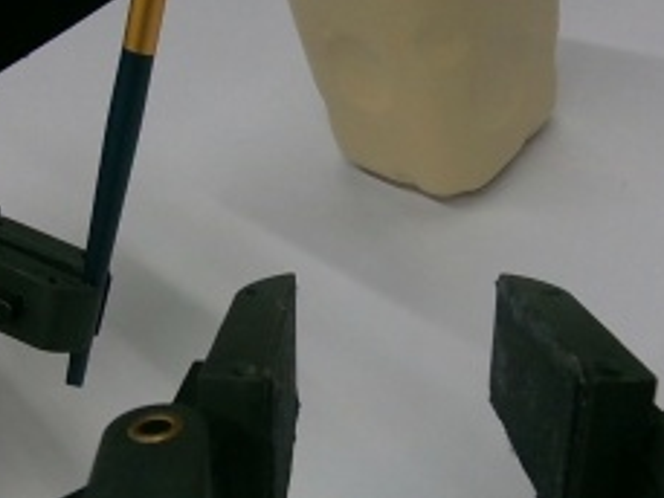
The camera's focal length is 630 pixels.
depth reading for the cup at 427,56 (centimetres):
21.5
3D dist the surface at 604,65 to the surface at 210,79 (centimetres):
22.6
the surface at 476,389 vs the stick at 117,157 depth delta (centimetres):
5.3
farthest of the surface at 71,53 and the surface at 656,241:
surface at 71,53
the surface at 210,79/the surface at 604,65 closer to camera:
surface at 604,65
